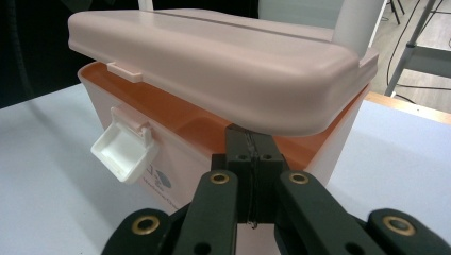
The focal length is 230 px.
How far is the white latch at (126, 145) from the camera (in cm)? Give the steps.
True size ≈ 4.3 cm
Opposite edges: (112, 173), (142, 114)
Size in pixels = √((142 - 112)² + (173 - 114)²) = 66 px
Distance = focal length · true size / size in pixels = 230 · 4.3 / 66 = 15.0 cm
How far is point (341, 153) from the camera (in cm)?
29.6
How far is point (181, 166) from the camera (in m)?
0.135
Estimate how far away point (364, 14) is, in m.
0.082
